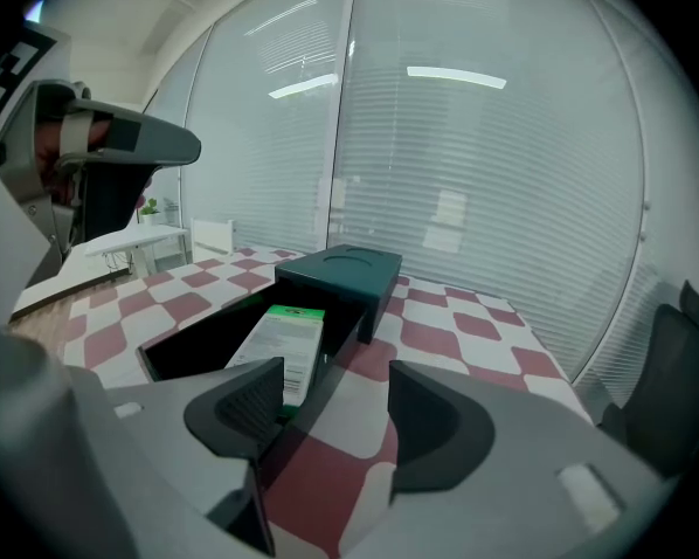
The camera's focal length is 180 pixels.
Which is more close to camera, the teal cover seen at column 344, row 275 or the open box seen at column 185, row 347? the open box
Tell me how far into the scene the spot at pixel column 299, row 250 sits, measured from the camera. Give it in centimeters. 58.5 cm
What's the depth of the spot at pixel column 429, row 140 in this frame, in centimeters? 35.5 cm
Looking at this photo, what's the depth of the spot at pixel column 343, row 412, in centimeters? 12.2 cm
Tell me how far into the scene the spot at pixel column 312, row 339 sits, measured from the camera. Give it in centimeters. 16.2 cm
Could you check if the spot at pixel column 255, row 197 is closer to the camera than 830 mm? yes
